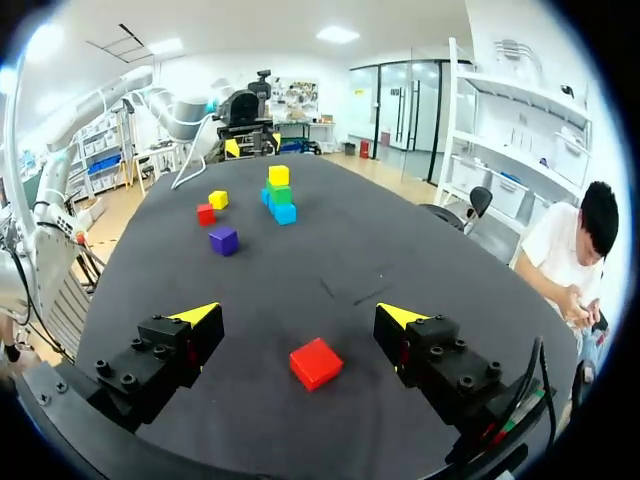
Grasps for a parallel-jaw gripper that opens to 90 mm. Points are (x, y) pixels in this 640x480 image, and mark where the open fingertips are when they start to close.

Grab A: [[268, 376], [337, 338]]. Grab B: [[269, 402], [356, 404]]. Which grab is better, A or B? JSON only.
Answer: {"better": "A", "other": "misses"}

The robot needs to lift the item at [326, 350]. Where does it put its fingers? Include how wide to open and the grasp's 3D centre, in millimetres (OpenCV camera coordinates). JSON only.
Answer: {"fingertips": [[287, 384], [339, 354]], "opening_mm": 53, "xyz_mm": [7, 115, 151]}

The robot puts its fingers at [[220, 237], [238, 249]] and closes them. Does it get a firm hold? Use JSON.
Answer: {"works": true}

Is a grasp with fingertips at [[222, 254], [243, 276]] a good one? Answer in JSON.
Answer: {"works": false, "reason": "finger_hits_object"}

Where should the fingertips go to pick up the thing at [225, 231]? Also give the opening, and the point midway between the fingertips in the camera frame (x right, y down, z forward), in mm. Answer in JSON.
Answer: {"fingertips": [[205, 249], [244, 240]], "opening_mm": 62, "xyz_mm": [-121, 19, 300]}

